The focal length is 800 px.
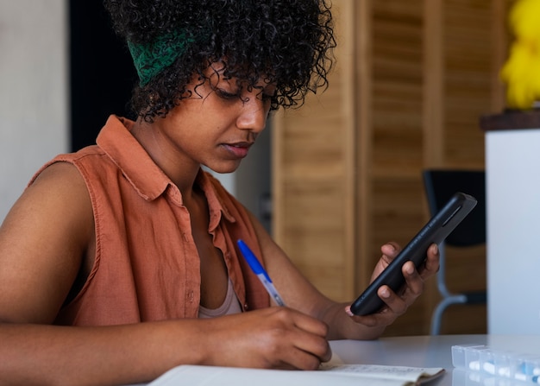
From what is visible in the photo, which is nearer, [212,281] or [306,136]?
[212,281]

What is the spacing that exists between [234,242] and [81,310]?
36 cm

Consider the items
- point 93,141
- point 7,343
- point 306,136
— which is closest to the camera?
point 7,343

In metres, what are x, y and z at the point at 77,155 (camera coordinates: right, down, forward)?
(-0.26, -0.05, 1.07)

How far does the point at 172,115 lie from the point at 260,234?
349 mm

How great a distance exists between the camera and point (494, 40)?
13.1ft

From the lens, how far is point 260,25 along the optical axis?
112 cm

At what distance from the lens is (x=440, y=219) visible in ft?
3.21

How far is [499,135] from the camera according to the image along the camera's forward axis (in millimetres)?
1720

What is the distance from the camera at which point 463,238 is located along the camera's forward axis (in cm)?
268

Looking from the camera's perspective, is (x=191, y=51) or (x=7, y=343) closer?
(x=7, y=343)

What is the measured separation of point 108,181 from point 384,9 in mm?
2593

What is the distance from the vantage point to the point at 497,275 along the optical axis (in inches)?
67.4

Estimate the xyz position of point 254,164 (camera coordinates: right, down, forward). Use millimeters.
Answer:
(-71, -134, 3777)

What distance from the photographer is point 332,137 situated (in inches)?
136

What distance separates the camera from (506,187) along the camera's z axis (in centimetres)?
170

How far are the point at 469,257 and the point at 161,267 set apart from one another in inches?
116

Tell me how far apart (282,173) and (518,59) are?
5.40ft

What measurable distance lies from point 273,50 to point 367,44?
7.59 feet

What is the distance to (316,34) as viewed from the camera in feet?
4.04

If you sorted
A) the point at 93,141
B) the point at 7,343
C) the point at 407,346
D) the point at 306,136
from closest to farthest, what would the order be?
the point at 7,343
the point at 407,346
the point at 93,141
the point at 306,136

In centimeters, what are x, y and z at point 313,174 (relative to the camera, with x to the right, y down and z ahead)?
(19, -8, 352)

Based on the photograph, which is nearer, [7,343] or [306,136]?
[7,343]
